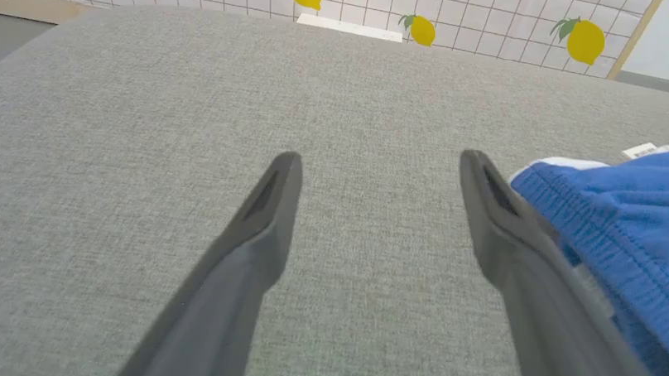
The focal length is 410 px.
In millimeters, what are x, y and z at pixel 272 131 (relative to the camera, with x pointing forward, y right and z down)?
(222, -34, -32)

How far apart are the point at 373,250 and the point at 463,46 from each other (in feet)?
2.43

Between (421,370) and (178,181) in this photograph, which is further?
(178,181)

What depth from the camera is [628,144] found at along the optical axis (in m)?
0.25

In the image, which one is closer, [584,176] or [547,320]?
[547,320]

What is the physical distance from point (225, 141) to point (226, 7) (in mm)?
715

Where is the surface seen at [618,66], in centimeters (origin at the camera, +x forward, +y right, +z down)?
(77.1, 59.5, -25.2)

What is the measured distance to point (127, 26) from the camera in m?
0.31

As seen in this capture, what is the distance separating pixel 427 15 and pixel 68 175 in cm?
73.0

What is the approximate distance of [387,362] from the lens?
145mm

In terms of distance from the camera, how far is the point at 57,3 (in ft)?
2.86

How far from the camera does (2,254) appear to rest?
0.541 ft

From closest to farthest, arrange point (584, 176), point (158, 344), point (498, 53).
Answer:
point (158, 344) → point (584, 176) → point (498, 53)

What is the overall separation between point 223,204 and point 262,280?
109 mm

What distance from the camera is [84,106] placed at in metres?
0.23

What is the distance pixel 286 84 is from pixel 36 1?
0.95 metres

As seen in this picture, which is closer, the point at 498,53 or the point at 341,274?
the point at 341,274

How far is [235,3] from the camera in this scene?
0.80m

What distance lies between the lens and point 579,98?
11.43 inches

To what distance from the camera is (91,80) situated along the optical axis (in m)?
0.25

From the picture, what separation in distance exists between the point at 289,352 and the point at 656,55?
118.9 centimetres

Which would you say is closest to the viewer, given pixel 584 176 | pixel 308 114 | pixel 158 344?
pixel 158 344

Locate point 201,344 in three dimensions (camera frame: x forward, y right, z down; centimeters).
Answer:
(6.7, -2.0, 2.4)
